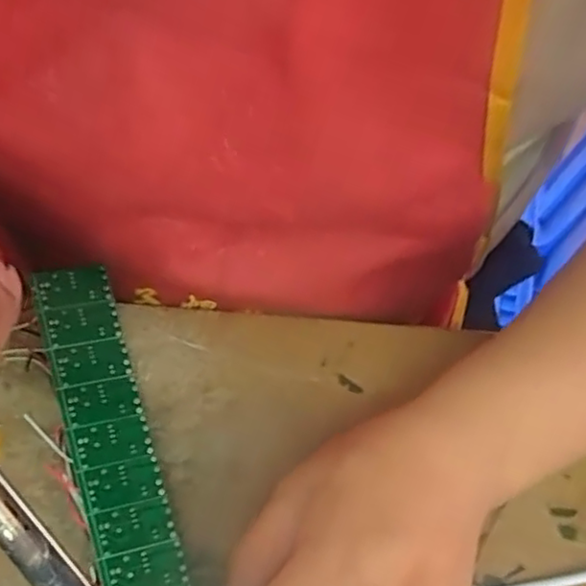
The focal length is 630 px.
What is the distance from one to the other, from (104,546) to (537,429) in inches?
7.52

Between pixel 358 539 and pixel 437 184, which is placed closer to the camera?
pixel 358 539

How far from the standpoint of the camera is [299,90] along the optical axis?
24.8cm

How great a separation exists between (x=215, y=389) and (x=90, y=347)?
0.211ft

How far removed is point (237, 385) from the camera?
0.32 metres

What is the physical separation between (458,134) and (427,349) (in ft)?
0.34

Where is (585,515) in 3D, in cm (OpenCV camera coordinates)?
(14.0, 11.0, 30.9)

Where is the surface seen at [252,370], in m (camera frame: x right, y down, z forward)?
(-0.021, 0.041, 0.321)

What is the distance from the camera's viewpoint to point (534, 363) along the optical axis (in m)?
0.29

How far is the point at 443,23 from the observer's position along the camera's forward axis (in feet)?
0.78

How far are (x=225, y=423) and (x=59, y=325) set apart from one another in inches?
3.70

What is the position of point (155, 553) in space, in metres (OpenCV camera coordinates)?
(-0.061, 0.116, 0.260)

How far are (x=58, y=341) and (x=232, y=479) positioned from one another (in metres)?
0.11

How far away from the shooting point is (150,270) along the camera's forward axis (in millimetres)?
319

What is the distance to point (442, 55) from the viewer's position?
24.8 cm

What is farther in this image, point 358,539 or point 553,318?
point 553,318

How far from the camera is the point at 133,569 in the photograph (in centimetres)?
25.4

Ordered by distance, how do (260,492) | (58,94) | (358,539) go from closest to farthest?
(358,539) → (58,94) → (260,492)

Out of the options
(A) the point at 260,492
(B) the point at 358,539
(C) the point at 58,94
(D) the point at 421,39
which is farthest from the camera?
(A) the point at 260,492

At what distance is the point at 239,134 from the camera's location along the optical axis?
26.0cm

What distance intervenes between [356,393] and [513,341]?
0.244 feet

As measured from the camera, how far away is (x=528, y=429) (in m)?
0.27

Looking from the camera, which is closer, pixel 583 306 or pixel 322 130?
pixel 322 130
